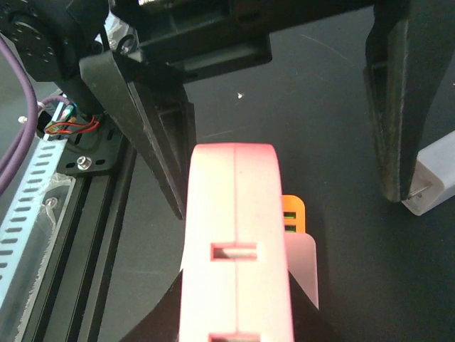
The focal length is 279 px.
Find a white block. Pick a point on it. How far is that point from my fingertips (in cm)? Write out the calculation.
Where the fingertips would meet: pixel (232, 269), depth ≈ 9.6 cm
White block: pixel (433, 178), depth ≈ 16.5 cm
Ahead = object depth - fingertip depth = 16.5 - 9.6 = 6.9 cm
Right of the fingertips ≈ 12.3 cm
Down from the fingertips ≈ -2.9 cm
Straight-line distance = sqrt(ahead^2 + right^2 + down^2) = sqrt(6.9^2 + 12.3^2 + (-2.9)^2) = 14.4 cm
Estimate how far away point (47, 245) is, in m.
0.253
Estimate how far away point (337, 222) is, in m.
0.210
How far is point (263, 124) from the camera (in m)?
0.275
